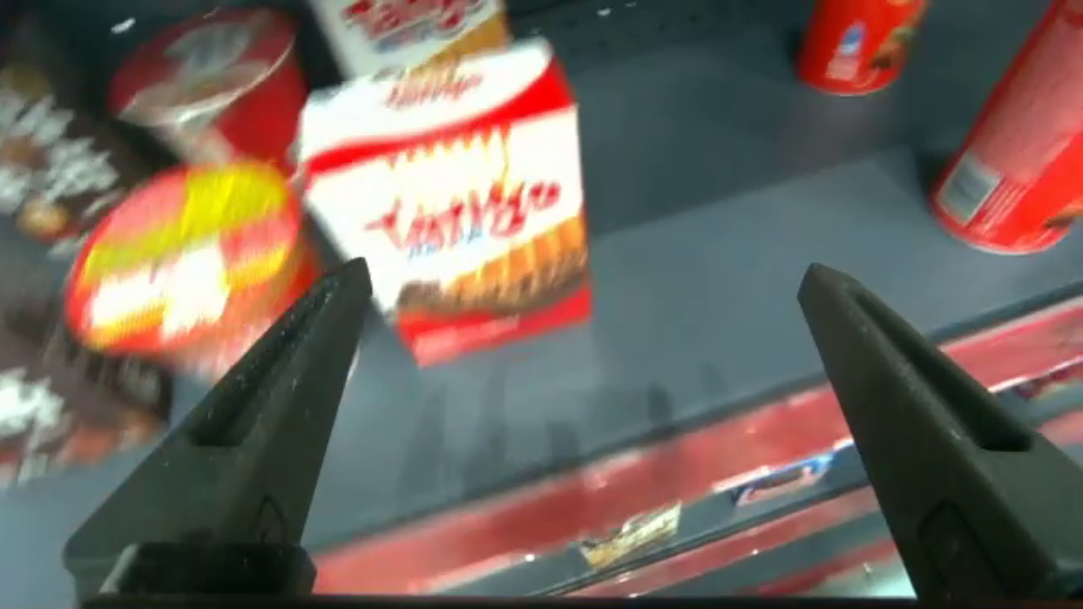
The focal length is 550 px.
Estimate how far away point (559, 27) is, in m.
0.398
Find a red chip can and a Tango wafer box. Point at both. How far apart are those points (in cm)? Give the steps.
Red chip can: at (858, 32), depth ≈ 35.3 cm
Tango wafer box: at (393, 36), depth ≈ 31.3 cm
Difference in the image plane ≈ 29.1 cm
Depth difference = 35.3 - 31.3 = 4.0 cm
Distance = √(difference in the image plane² + depth difference²) = √(29.1² + 4.0²) = 29.4 cm
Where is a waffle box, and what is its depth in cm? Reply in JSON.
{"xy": [442, 146], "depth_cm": 19.2}
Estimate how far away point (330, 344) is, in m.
0.109
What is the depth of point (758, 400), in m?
0.275
